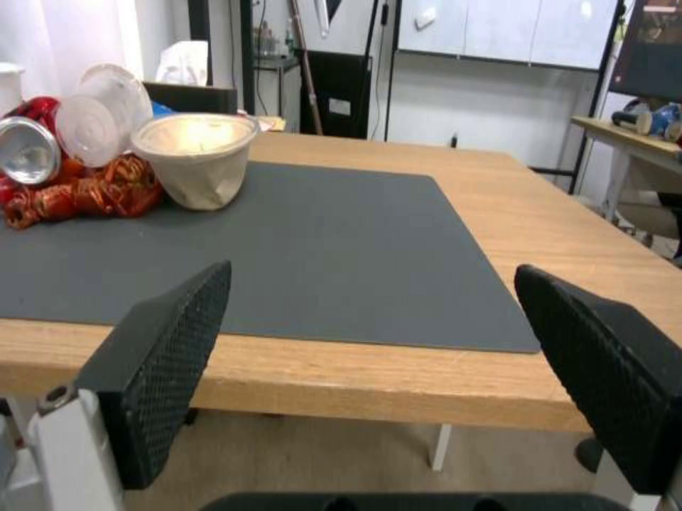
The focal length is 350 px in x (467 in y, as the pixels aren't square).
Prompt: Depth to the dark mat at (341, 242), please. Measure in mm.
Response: around 414 millimetres

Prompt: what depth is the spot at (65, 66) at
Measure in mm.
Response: around 767 millimetres

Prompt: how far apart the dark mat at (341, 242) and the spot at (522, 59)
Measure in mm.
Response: around 2639 millimetres

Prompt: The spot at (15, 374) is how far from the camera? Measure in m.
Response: around 0.241 metres

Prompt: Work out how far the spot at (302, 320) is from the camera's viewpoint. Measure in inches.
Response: around 11.5 inches

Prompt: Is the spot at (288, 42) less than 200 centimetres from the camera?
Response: no

